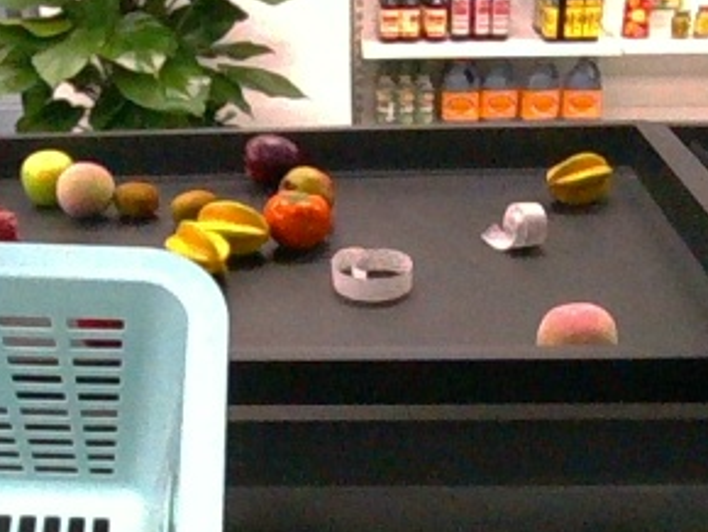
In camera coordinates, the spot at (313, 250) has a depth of 48.8 inches.
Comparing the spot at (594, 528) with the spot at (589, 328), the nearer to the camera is the spot at (594, 528).
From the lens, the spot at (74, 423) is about 19.2 inches away.
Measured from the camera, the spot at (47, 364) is 17.8 inches away.
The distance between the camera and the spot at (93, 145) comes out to 58.7 inches.
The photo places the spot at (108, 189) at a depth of 52.6 inches.
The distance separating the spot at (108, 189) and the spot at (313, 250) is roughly 12.2 inches.
